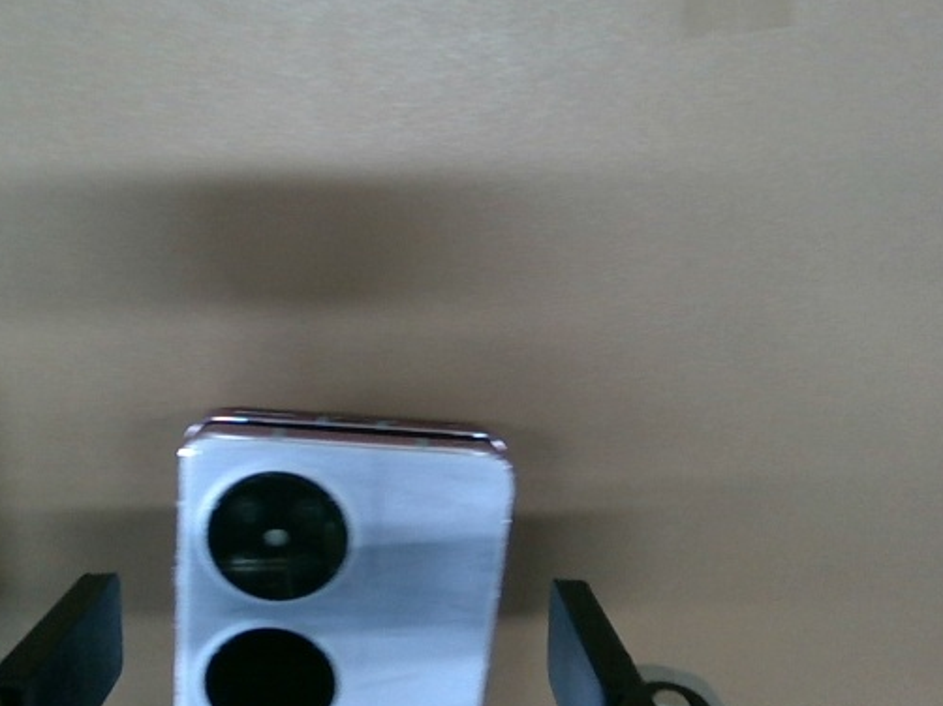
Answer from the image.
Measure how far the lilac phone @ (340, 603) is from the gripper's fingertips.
It's 0.5 cm.
